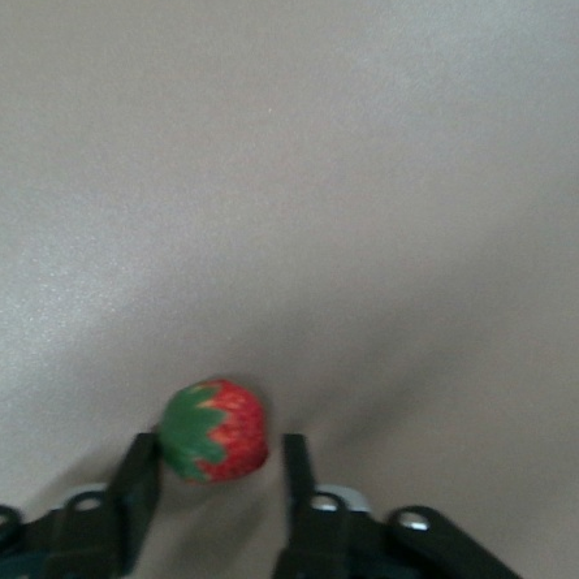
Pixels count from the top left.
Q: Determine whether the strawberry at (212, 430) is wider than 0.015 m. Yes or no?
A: yes
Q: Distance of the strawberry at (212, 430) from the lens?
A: 143 mm.
